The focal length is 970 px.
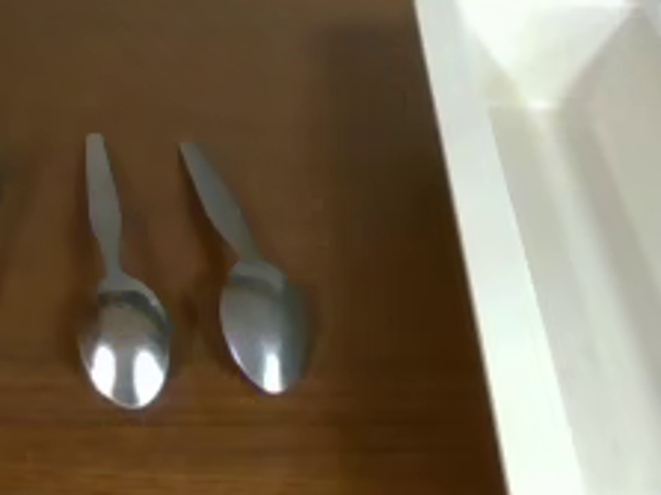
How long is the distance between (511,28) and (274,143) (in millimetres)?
105

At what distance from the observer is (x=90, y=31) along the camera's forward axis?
1.442ft

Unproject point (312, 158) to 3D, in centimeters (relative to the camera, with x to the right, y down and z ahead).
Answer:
(-0.7, -3.5, 37.8)

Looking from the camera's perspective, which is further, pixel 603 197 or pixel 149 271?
pixel 603 197

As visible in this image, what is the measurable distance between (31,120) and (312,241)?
133mm

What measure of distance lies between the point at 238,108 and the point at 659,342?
0.621ft

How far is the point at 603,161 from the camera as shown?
0.386m

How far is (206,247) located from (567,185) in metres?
0.143

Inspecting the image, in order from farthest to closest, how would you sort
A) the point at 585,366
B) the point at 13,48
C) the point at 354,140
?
the point at 13,48, the point at 354,140, the point at 585,366

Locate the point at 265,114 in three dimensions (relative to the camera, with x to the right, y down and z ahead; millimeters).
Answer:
(-27, -55, 398)

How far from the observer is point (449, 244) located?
346mm

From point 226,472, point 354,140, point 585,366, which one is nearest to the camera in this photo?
point 226,472

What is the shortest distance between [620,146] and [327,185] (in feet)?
0.378

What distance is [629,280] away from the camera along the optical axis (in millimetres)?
340

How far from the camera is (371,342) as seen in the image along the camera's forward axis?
12.20 inches

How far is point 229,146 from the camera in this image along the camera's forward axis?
0.381 m

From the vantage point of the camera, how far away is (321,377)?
0.298 meters

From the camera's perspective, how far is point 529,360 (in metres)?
0.249

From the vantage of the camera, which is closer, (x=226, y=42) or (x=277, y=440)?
(x=277, y=440)

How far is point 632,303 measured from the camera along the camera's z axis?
331 mm

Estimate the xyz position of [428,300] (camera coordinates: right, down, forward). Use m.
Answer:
(0.032, 0.018, 0.325)

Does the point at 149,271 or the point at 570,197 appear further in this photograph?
the point at 570,197

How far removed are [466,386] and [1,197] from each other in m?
0.182
